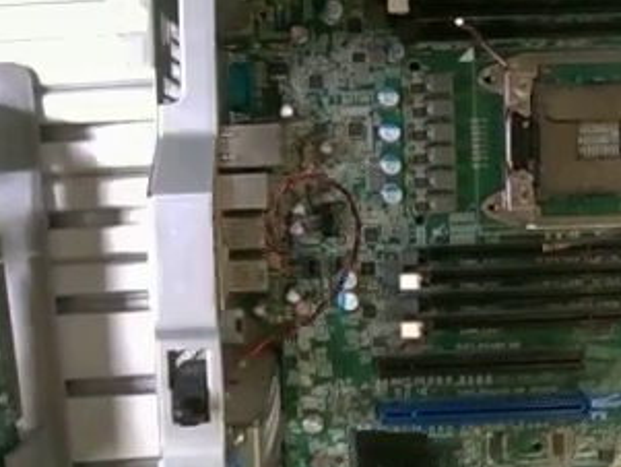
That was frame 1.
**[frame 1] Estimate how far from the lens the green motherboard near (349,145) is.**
I'd estimate 35.7 cm.

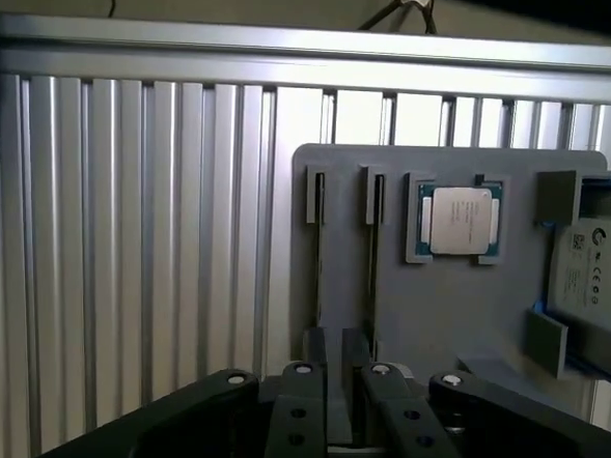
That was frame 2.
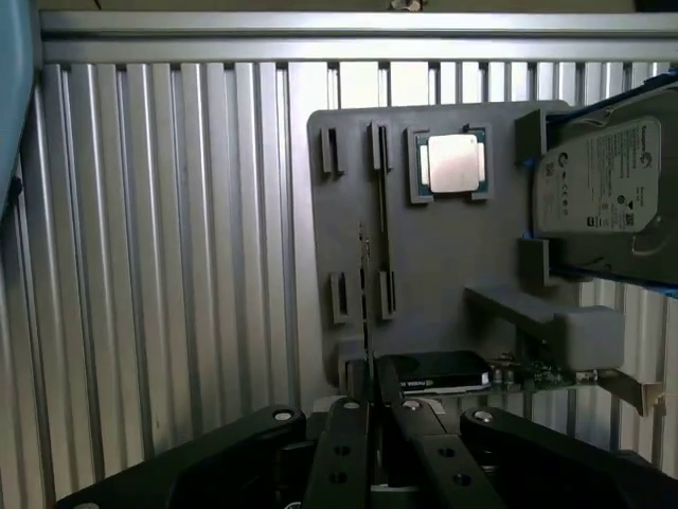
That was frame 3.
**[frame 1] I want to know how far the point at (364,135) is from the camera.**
Approximately 35.5 cm.

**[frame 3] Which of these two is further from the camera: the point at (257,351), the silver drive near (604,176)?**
I'd go with the point at (257,351).

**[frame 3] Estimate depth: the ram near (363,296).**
Roughly 32.7 cm.

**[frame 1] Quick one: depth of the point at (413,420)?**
35.6 cm from the camera.

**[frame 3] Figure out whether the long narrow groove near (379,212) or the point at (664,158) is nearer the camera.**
Going with the point at (664,158).

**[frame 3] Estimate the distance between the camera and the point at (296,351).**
I'd say 33.8 cm.

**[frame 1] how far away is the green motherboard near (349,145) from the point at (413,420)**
About 12.4 cm, straight-line.

